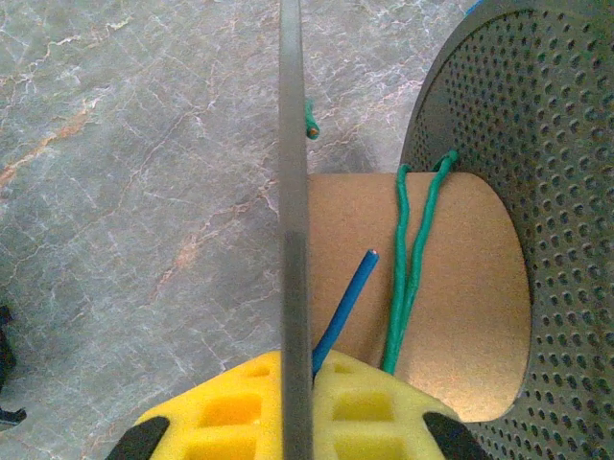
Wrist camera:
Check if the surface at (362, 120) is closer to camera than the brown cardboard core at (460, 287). no
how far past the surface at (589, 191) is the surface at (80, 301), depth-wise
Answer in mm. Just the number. 135
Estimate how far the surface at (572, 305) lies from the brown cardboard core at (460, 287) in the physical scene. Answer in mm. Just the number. 30
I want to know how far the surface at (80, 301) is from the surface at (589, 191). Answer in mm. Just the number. 252
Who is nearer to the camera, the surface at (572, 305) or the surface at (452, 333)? surface at (572, 305)
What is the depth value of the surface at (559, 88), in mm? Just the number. 98
